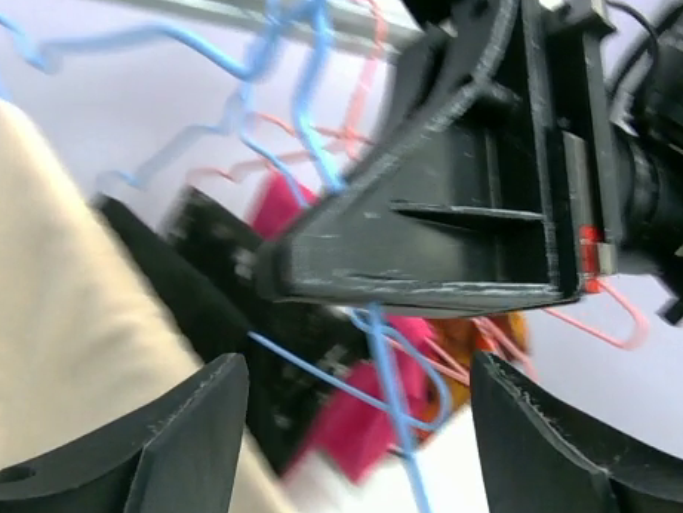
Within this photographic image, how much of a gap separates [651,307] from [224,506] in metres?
0.87

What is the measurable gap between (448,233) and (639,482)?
0.10 metres

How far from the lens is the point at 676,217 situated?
0.744 feet

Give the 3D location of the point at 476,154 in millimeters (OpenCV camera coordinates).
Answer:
(41, -31, 177)

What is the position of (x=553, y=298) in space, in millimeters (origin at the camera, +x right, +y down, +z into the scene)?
(60, 12, 162)

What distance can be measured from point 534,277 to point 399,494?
0.61 meters

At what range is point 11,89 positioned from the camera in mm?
592

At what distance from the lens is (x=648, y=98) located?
0.23 metres

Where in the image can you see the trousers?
(27, 309)

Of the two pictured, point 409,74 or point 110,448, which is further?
point 409,74

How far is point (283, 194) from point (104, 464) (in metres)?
0.53

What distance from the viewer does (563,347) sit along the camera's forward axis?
945mm

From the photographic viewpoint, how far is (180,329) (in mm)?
427

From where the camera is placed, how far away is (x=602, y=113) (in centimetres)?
17.7

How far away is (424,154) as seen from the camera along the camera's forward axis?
0.16m

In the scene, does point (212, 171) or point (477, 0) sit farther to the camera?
point (212, 171)

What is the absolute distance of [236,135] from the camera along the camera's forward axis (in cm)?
79.2

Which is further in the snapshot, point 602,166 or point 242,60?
point 242,60
